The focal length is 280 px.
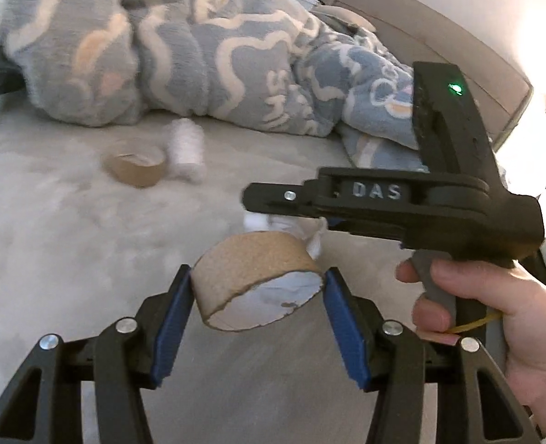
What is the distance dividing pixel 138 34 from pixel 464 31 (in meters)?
1.977

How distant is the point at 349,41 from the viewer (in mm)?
442

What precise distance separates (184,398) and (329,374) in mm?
90

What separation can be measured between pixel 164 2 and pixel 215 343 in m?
0.312

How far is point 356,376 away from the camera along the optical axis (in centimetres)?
6.8

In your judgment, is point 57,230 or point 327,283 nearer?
point 327,283

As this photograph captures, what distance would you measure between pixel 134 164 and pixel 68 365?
6.56 inches

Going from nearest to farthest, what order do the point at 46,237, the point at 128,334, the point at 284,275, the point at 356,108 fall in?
1. the point at 128,334
2. the point at 284,275
3. the point at 46,237
4. the point at 356,108

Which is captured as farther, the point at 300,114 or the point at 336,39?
the point at 336,39

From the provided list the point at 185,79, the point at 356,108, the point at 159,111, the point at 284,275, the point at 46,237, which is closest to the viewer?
the point at 284,275

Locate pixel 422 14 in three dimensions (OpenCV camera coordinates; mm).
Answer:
(1024, -1330, 1289)

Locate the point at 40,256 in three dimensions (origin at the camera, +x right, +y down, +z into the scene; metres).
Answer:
(-0.138, 0.024, 0.126)

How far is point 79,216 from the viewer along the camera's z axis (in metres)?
0.157

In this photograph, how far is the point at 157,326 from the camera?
0.077m

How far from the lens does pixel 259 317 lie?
114 mm

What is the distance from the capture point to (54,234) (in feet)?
0.455

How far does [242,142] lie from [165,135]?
0.093m

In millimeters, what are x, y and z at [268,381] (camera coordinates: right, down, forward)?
(-2, 89, 140)

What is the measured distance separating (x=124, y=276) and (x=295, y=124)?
0.315 metres

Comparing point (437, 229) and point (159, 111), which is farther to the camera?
point (159, 111)

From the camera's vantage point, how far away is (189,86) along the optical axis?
0.824ft

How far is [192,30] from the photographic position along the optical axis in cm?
24.2

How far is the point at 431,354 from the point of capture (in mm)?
68
